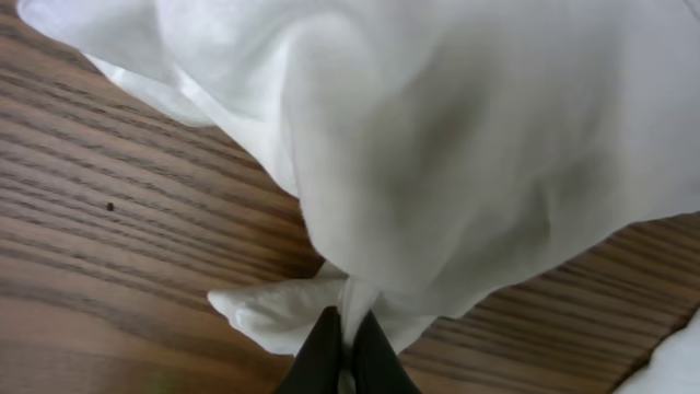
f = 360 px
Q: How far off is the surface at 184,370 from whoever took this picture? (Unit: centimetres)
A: 17.2 cm
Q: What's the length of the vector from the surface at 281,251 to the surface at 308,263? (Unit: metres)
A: 0.013 m
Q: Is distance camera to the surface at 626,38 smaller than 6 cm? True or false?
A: false
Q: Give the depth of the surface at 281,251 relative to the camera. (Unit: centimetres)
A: 14.5 cm
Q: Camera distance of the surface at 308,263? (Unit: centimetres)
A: 14.9 cm
